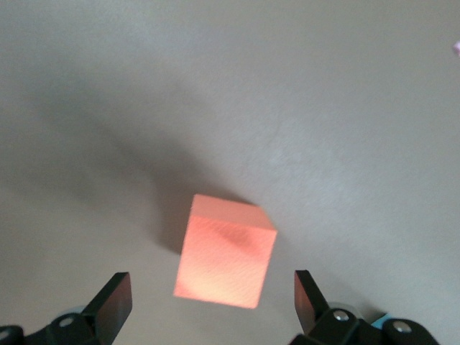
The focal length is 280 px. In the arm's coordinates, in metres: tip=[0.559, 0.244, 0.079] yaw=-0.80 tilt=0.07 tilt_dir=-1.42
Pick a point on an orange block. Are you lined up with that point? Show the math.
Orange block: at (231, 235)
Where the gripper would land: (213, 256)
Offset right in the image ≈ 0.012 m
Offset up in the image ≈ 0.015 m
Image right, in the arm's axes = (cos(yaw), sin(yaw)) = (cos(-0.80), sin(-0.80)) = (0.697, -0.717)
Image up, in the arm's axes = (-sin(yaw), cos(yaw)) = (0.717, 0.697)
Move = offset right * image right + offset up * image up = 0.012 * (0.697, -0.717) + 0.015 * (0.717, 0.697) = (0.019, 0.002) m
New position = tip + move = (0.559, 0.244) + (0.019, 0.002) = (0.578, 0.246) m
Length of the move = sqrt(0.019^2 + 0.002^2) = 0.019 m
Lined up (within 0.02 m)? 0.019 < 0.02, so yes
